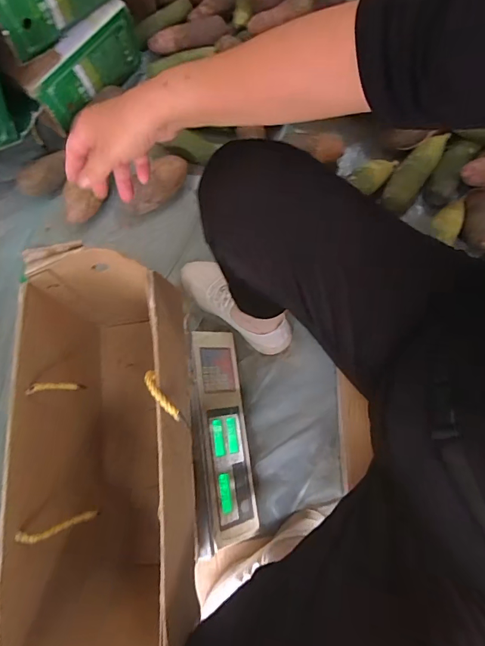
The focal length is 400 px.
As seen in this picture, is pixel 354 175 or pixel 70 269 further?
pixel 354 175

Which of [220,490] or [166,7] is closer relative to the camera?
[220,490]

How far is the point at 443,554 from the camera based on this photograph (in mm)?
382

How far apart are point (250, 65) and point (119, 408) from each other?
0.499m

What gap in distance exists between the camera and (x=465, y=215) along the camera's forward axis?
78.9cm

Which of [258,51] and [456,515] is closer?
[258,51]

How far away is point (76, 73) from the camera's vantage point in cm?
74.6

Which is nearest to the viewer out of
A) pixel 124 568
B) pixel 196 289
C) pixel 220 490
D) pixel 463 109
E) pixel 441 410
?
pixel 463 109

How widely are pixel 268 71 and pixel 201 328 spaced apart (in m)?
0.521

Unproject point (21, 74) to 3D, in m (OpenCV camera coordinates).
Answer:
(-0.417, -0.468, 0.692)

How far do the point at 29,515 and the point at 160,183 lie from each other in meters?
0.602

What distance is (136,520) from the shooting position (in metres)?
0.545

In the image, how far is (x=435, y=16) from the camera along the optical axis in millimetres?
240

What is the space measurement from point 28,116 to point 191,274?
0.461 metres

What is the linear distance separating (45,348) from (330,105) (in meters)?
0.379

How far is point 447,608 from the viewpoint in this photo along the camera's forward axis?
374mm

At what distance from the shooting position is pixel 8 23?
613 mm

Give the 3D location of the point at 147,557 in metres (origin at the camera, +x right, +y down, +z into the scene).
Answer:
(-0.121, 0.289, 0.514)

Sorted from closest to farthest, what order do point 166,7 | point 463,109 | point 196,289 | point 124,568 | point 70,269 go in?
point 463,109, point 70,269, point 124,568, point 196,289, point 166,7

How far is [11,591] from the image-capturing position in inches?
16.23

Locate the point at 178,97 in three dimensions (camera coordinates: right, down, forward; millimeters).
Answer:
(-53, -186, 310)

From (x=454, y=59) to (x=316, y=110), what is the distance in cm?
10.5

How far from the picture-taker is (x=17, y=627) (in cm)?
38.8
